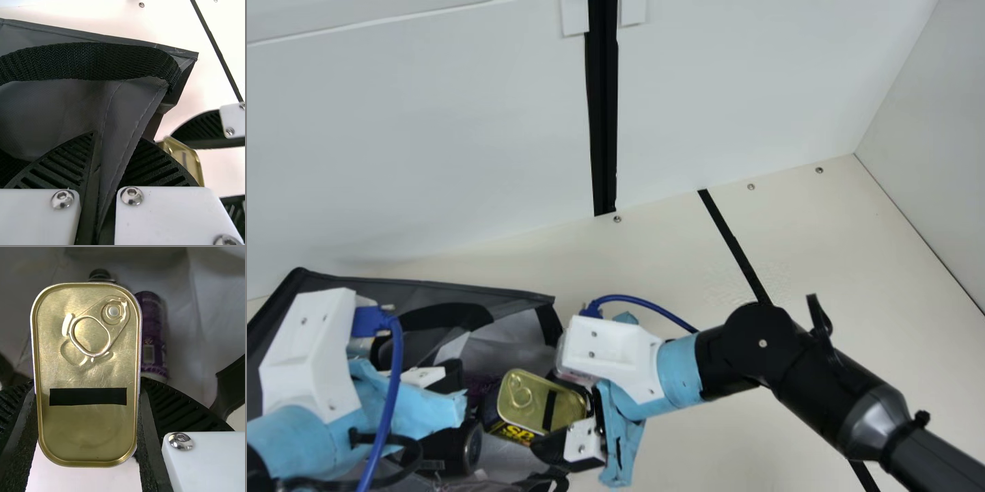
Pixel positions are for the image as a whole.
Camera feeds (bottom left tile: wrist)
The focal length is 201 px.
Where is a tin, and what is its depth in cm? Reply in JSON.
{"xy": [87, 429], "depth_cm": 10.3}
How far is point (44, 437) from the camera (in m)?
0.103
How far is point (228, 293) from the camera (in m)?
0.349
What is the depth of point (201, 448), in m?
0.061
